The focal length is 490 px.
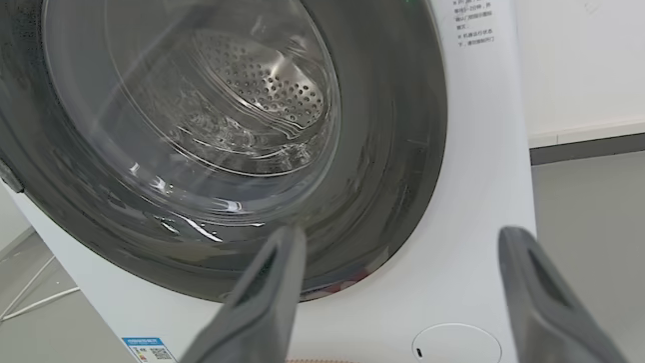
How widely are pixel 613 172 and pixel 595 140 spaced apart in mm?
81

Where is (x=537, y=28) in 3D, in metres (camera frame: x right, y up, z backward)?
(0.412, 0.296, -0.925)

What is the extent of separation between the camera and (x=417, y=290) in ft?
1.847

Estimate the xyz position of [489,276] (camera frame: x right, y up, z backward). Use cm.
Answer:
(18.4, -10.5, -52.6)

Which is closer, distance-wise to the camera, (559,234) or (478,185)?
(478,185)

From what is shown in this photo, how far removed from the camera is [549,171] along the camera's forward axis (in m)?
1.043

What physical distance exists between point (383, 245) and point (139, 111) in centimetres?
31.7

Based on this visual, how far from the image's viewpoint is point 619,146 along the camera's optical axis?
3.255 ft

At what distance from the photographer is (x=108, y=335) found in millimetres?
1035

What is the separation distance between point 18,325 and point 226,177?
0.891 metres

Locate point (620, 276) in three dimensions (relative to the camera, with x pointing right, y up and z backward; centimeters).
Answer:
(47.6, -15.1, -73.0)

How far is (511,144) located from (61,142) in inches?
18.32

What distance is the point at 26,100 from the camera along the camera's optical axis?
21.36 inches

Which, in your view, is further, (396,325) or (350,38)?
(396,325)

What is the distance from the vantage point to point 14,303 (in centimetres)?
128.5

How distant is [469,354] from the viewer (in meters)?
0.603

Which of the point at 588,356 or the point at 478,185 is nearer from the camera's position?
the point at 588,356

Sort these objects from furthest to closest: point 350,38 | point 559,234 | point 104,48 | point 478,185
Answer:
point 559,234, point 104,48, point 478,185, point 350,38

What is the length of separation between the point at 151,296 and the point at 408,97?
0.470m

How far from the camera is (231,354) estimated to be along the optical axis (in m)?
0.083

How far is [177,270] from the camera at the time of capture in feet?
1.977

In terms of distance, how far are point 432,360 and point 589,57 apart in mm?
680

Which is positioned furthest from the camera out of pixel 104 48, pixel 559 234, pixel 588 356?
pixel 559 234
